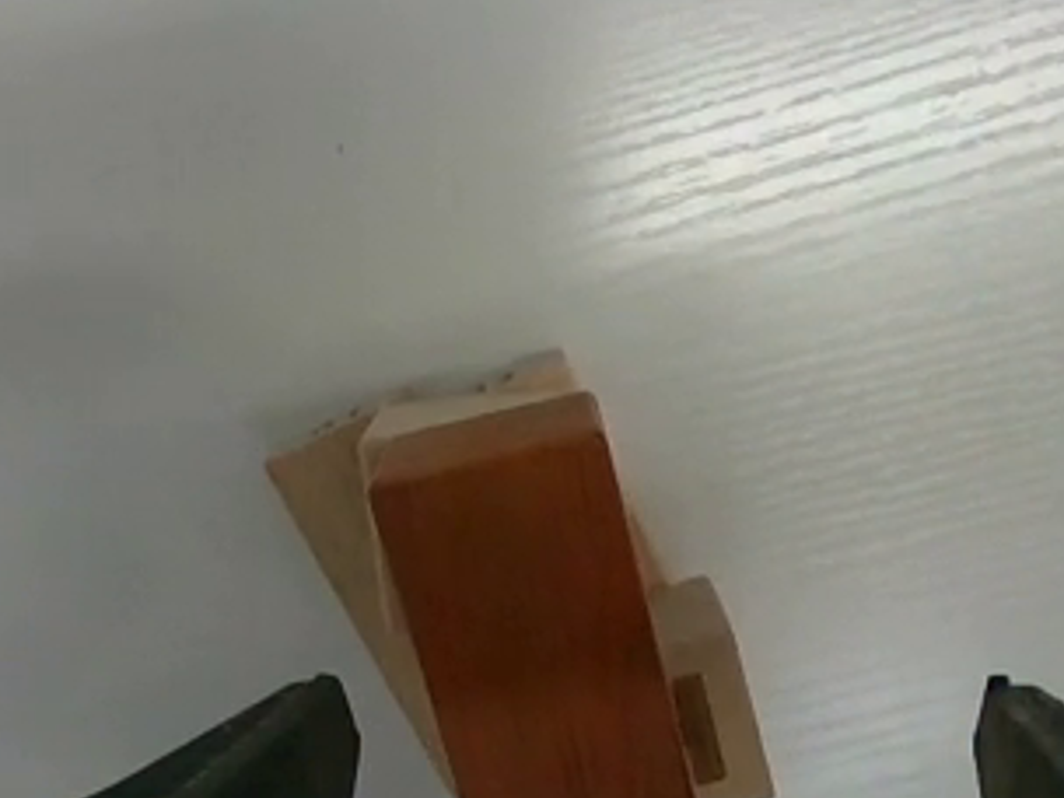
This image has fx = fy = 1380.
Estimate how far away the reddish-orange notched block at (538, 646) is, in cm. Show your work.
Real size ≈ 2.9 cm
Edges: (425, 676), (648, 619)
Size in the image = sqrt((648 - 425)^2 + (676 - 619)^2) = 230 px
Distance = focal length * real size / size in the image = 1380 * 2.9 / 230 = 17.4 cm
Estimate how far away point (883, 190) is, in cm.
23.7
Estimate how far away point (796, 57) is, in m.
0.229
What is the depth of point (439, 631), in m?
0.174
